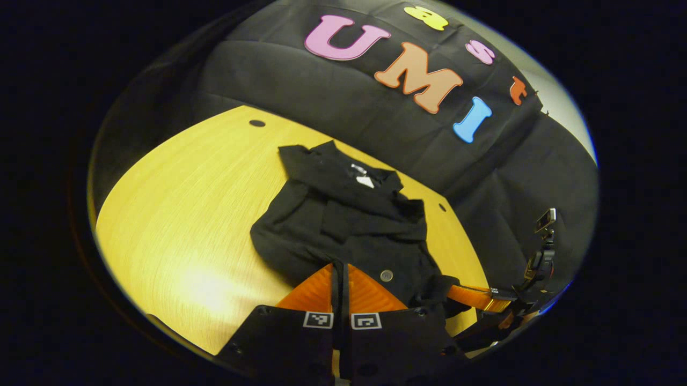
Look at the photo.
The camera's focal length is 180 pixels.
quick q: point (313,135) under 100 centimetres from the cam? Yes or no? Yes
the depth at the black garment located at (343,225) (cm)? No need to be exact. 26
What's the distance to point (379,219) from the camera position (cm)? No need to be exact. 30
